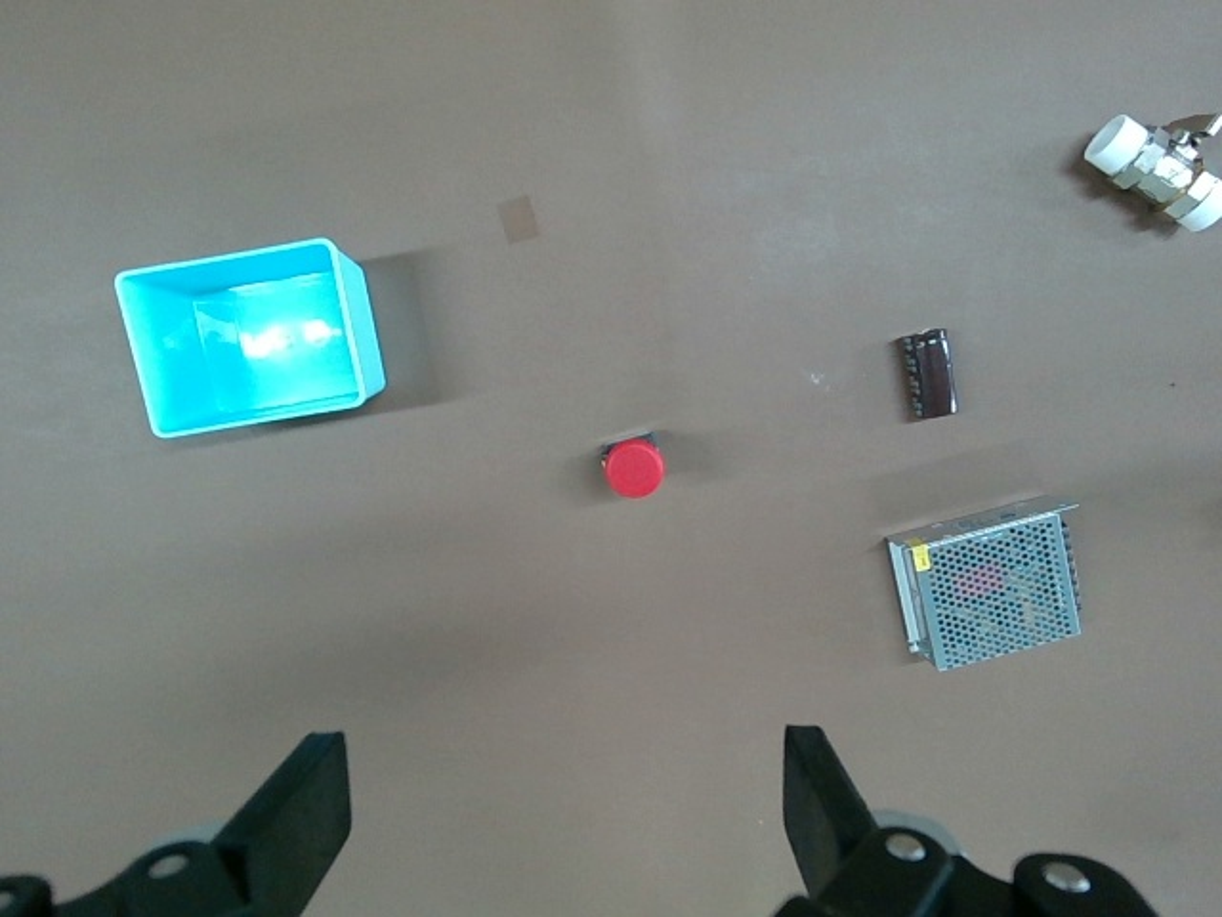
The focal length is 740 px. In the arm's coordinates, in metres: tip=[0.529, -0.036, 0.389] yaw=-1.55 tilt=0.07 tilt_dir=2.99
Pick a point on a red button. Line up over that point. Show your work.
Red button: pixel (632, 469)
Spot straight below the gripper: (607, 481)
Offset right in the image ≈ 0.016 m
Offset up in the image ≈ 0.008 m
Image right, in the arm's axes = (cos(yaw), sin(yaw)) = (cos(-1.55), sin(-1.55)) = (0.021, -1.000)
Image up, in the arm's axes = (-sin(yaw), cos(yaw)) = (1.000, 0.021)
Move = offset right * image right + offset up * image up = 0.016 * (0.021, -1.000) + 0.008 * (1.000, 0.021) = (0.008, -0.016) m
New position = tip + move = (0.529, -0.036) + (0.008, -0.016) = (0.537, -0.052) m
Distance to move = sqrt(0.008^2 + (-0.016)^2) = 0.018 m
Lined up to begin with (within 0.02 m)? 0.018 < 0.02, so yes
